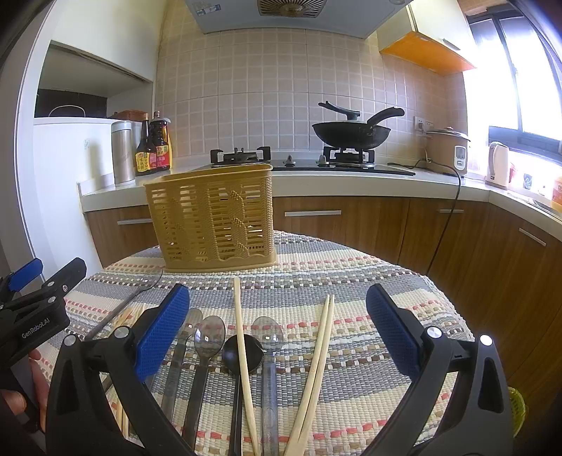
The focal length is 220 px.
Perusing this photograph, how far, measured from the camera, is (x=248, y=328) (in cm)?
18.0

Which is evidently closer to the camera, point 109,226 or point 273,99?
point 109,226

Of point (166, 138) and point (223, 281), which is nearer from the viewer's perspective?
point (223, 281)

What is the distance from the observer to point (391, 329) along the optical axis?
75mm

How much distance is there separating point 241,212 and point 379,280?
186 millimetres

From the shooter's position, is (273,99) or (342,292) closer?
(342,292)

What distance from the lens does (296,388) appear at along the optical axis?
12.2cm

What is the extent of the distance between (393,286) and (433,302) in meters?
0.055

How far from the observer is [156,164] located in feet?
2.650

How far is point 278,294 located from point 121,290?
20.5 centimetres

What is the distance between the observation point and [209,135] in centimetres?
93.5

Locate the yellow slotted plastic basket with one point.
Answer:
(213,218)

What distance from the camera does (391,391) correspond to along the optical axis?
10.7 centimetres

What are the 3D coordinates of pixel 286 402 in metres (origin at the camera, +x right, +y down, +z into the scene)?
(0.004, 0.118, 0.112)

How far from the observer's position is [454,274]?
58.5cm

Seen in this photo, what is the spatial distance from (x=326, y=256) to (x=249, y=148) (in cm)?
82.1

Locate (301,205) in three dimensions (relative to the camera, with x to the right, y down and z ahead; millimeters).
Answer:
(47, -52, 470)

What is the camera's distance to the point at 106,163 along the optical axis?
58.3cm
